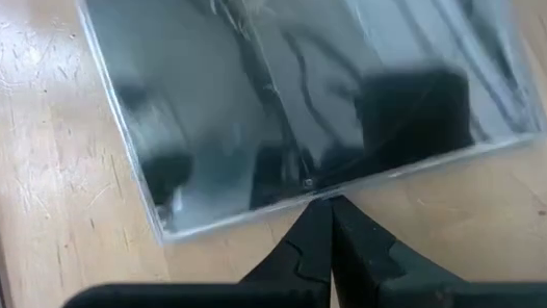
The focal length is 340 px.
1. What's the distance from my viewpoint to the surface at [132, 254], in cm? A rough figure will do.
Approx. 12 cm.
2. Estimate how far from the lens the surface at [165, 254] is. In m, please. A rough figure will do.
Approx. 0.12 m.
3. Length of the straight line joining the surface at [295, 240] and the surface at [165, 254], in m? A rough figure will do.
Approx. 0.06 m.
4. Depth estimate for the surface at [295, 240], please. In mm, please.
Approx. 72 mm.
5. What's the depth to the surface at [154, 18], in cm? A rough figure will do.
Approx. 12 cm.
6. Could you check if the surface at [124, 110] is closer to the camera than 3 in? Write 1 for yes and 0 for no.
0
